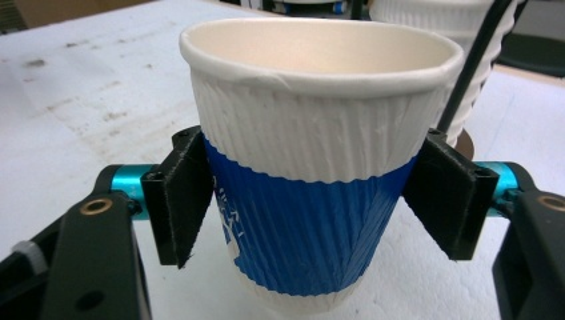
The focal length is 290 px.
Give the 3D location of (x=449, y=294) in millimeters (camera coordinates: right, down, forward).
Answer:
(85, 68, 146)

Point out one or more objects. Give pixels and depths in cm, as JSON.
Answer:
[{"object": "cup", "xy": [320, 166], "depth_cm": 6.3}]

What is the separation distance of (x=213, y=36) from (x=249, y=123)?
0.04 metres

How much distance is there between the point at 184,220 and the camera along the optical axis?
0.264ft

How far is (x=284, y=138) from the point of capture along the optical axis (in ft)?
0.20

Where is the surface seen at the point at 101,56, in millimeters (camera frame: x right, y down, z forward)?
(-248, -141, 395)

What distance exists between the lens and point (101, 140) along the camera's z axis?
249 mm

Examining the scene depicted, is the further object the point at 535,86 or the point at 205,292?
the point at 535,86

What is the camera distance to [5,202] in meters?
0.20

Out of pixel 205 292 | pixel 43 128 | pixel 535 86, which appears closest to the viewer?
pixel 205 292

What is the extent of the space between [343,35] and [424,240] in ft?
0.42

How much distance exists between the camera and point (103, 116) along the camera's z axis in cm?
27.8

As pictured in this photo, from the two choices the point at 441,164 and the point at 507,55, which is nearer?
the point at 441,164

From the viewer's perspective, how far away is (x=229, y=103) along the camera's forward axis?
0.06 m

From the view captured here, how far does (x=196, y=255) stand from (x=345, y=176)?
0.425 feet

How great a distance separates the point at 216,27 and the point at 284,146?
5.0 cm

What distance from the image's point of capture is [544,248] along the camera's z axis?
0.05 meters

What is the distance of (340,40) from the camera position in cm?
10.0
